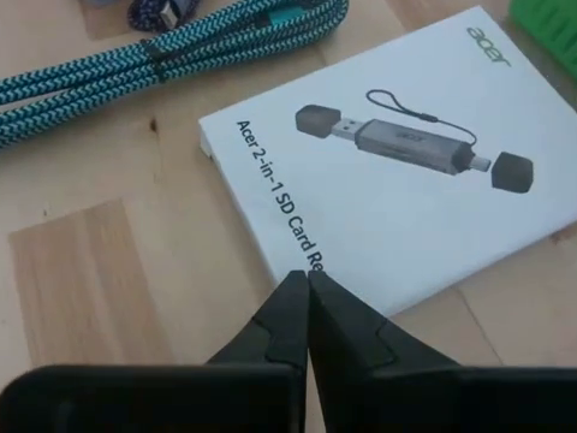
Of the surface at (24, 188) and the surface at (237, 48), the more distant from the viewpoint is the surface at (237, 48).
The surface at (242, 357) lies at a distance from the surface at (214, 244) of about 0.062 meters.
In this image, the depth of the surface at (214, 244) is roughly 0.119 meters.
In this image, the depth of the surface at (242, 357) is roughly 0.061 meters.
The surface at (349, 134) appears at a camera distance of 0.124 meters.
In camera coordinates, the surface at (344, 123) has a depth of 0.125 meters.
